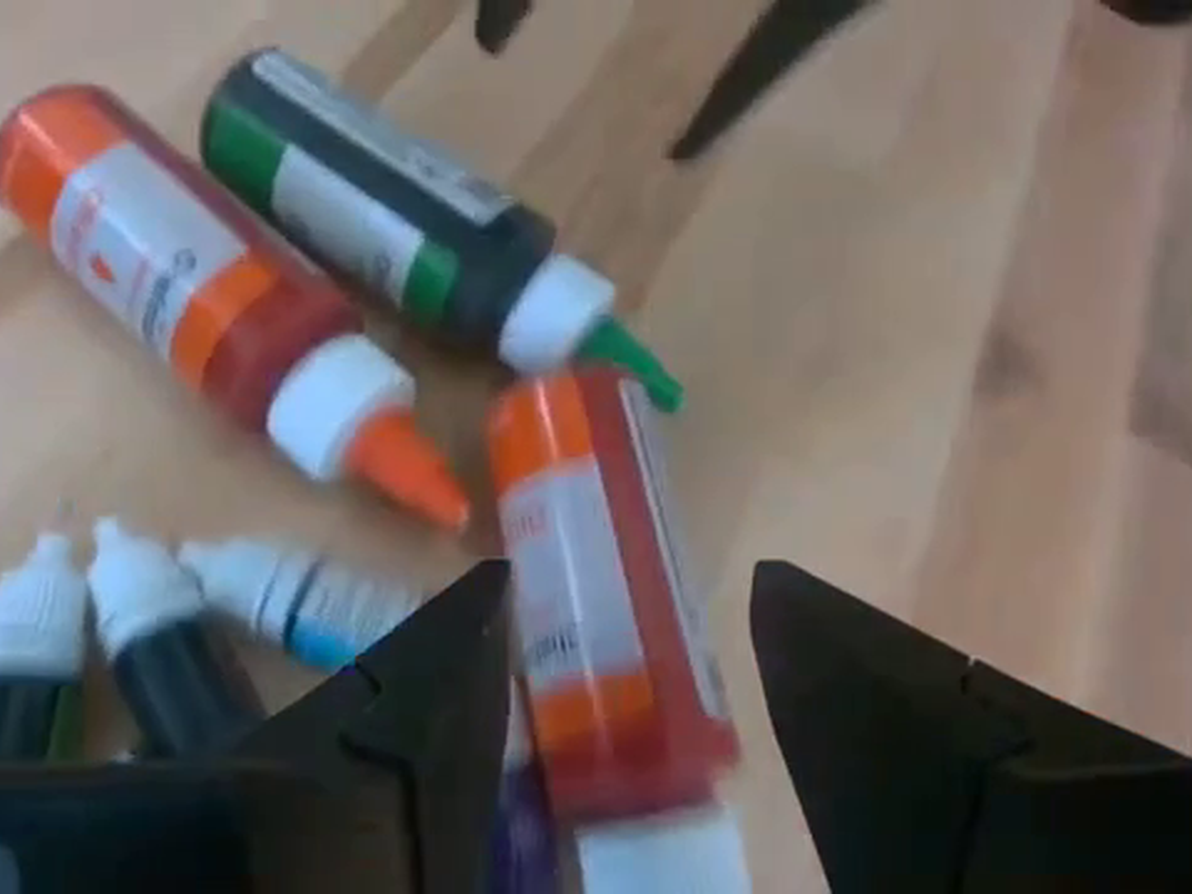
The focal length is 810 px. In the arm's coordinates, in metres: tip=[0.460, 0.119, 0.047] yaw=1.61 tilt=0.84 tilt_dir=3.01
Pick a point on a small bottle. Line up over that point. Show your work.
Small bottle: pixel (639, 748)
Where the gripper would land: (591, 637)
Offset right in the image ≈ 0.007 m
Offset up in the image ≈ -0.017 m
Image right, in the arm's axes = (cos(yaw), sin(yaw)) = (cos(1.61), sin(1.61)) = (-0.039, 0.999)
Image up, in the arm's axes = (-sin(yaw), cos(yaw)) = (-0.999, -0.039)
Move = offset right × image right + offset up × image up = 0.007 × (-0.039, 0.999) + (-0.017) × (-0.999, -0.039) = (0.017, 0.008) m
Goal = tip + move = (0.460, 0.119) + (0.017, 0.008) = (0.477, 0.127) m
Distance to move = √(0.017² + 0.008²) = 0.019 m
Lined up before the move (within 0.02 m)? 0.019 < 0.02, so yes
